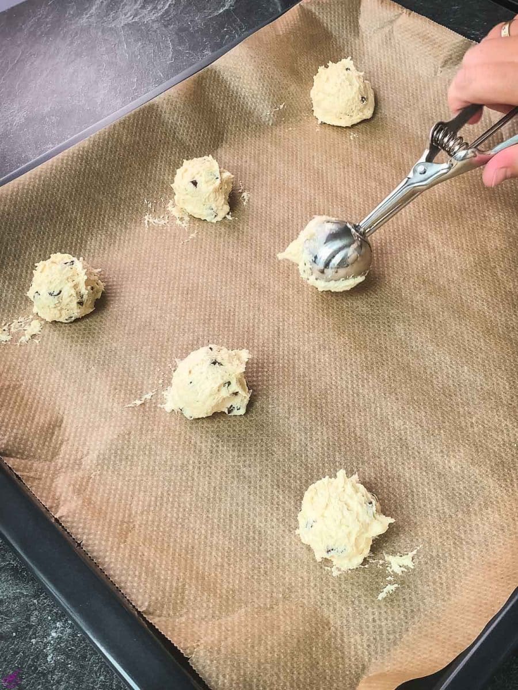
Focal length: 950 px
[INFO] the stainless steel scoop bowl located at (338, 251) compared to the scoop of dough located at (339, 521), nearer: The scoop of dough.
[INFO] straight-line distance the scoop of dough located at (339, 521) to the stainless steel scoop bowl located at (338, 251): 6.7 inches.
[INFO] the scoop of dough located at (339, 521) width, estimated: 2.0 inches.
